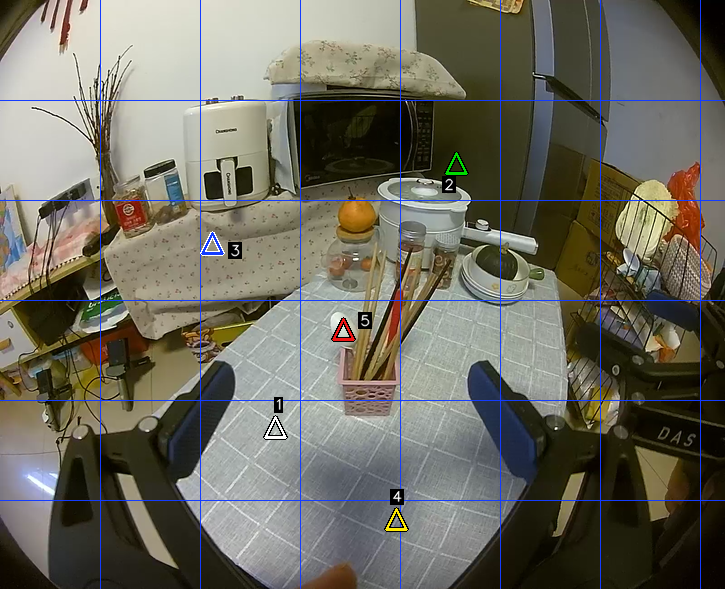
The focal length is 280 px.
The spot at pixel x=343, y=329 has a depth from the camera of thirty-six centimetres.
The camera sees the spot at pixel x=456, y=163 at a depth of ninety-two centimetres.
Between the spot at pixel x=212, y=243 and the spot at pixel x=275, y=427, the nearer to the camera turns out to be the spot at pixel x=275, y=427.
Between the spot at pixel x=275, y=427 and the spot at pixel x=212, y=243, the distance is fifty-one centimetres.
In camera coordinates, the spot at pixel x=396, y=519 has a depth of twenty-five centimetres.
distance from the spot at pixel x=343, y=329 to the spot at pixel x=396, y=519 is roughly twenty-seven centimetres
